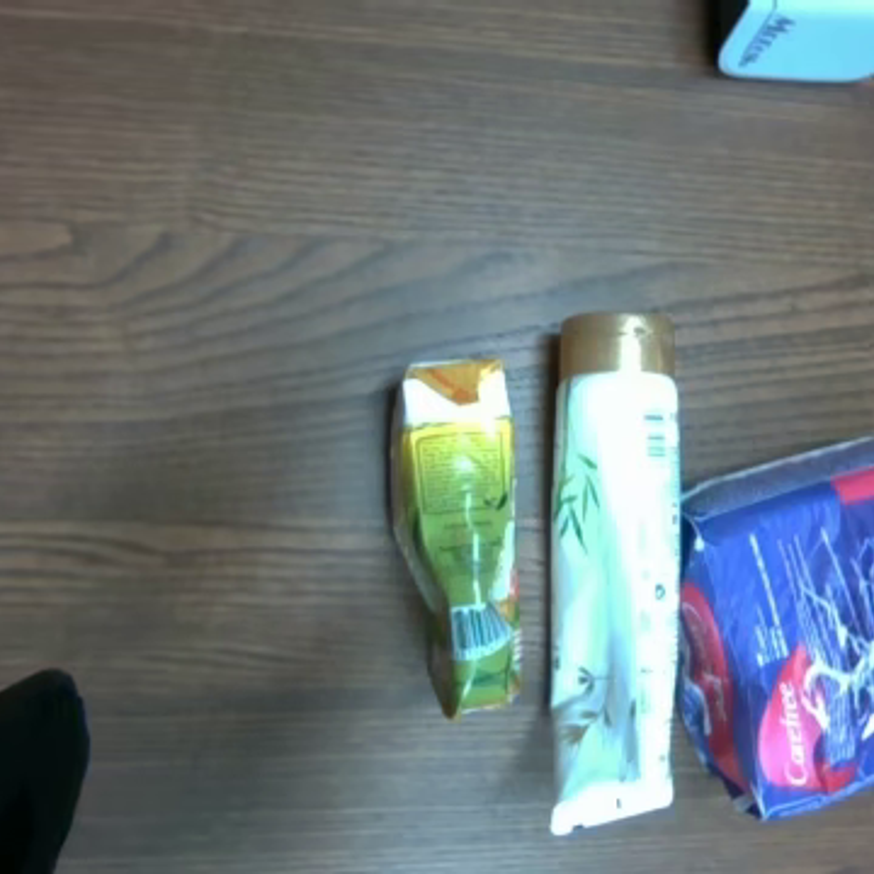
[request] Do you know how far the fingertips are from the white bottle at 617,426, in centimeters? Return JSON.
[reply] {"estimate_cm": 22.2}
